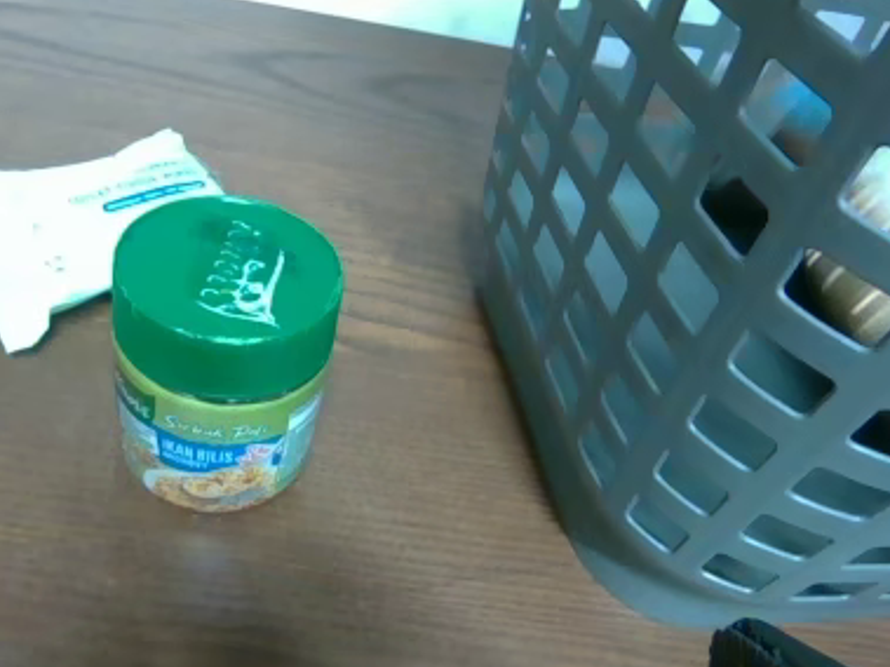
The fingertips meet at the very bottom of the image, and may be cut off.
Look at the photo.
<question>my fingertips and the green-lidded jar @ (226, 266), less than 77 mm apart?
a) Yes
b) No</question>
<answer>b) No</answer>
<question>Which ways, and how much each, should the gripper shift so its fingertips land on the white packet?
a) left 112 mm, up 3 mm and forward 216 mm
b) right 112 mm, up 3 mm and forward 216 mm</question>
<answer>a) left 112 mm, up 3 mm and forward 216 mm</answer>
